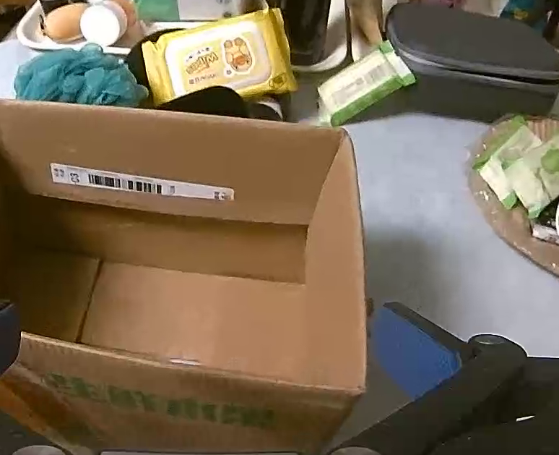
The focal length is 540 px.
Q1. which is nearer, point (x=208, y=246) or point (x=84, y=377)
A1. point (x=84, y=377)

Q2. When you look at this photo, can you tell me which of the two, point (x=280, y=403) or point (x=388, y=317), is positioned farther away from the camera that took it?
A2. point (x=280, y=403)

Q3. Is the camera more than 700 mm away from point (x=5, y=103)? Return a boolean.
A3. false

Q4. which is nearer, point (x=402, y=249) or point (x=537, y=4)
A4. point (x=402, y=249)

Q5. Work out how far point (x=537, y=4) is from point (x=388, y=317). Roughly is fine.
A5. 694 mm

